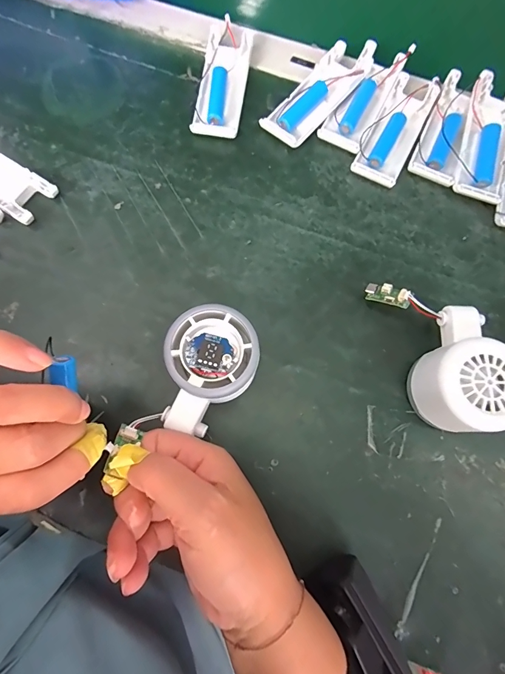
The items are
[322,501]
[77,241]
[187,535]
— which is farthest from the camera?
[77,241]

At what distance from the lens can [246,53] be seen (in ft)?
1.06

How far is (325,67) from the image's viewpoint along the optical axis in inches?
12.69

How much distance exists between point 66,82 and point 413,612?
0.51m

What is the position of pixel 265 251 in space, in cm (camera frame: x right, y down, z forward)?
(1.1, -7.0, 29.8)

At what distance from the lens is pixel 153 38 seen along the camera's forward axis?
330 millimetres

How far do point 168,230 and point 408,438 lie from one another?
246 mm

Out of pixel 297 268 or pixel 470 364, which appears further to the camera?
pixel 297 268

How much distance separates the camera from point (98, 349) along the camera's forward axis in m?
0.27

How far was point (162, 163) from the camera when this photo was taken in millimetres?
312

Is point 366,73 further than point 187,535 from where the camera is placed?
Yes

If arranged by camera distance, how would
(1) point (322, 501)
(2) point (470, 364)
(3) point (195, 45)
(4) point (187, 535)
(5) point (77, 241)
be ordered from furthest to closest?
(3) point (195, 45) > (5) point (77, 241) > (1) point (322, 501) > (2) point (470, 364) > (4) point (187, 535)

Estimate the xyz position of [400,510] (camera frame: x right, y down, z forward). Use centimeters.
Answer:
(10.3, 12.0, 25.2)

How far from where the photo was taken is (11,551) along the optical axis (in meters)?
0.24

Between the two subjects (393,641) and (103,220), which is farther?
(103,220)

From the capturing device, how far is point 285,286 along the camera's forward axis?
0.29 metres

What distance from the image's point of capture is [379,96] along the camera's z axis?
0.32m

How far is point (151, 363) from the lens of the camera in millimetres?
275

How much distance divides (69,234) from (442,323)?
29.3 centimetres

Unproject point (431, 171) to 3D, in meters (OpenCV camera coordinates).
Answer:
(0.150, -0.139, 0.305)

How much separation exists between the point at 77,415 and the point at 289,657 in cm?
15.3

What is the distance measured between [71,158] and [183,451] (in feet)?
0.87

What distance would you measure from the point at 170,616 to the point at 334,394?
0.22 metres
